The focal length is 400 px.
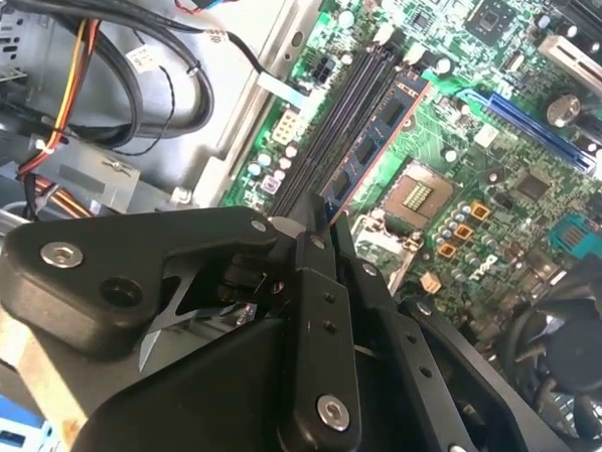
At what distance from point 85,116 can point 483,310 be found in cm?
33.5

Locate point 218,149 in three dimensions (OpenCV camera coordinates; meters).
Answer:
(-0.058, -0.054, 0.281)

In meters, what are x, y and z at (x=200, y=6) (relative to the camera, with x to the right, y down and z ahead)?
(-0.051, -0.111, 0.202)

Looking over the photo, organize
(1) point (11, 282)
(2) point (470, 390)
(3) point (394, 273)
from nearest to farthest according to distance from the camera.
1. (1) point (11, 282)
2. (2) point (470, 390)
3. (3) point (394, 273)

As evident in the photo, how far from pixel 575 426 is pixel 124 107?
327mm

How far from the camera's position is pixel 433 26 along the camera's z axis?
0.23 metres

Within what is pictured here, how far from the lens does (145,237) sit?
0.08 m

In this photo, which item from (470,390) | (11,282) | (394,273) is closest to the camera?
(11,282)

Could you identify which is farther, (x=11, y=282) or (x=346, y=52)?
(x=346, y=52)

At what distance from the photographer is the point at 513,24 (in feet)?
0.76

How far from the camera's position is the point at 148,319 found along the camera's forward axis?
2.66 inches

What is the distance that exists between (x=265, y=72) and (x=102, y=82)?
0.359 feet

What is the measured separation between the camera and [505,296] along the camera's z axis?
0.32 meters

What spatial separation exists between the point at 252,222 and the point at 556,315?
0.755ft

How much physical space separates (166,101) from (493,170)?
0.745 ft

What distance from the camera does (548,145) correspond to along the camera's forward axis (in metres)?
0.25

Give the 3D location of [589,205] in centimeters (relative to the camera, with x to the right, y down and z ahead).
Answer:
(20.7, -1.4, 28.0)

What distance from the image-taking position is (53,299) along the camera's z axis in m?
0.06

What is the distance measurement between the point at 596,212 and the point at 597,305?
0.262ft

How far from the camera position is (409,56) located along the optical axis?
0.738ft

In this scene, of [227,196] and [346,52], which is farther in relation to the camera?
[227,196]

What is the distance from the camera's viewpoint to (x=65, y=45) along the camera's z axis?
249 mm

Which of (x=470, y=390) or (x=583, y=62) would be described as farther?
(x=583, y=62)
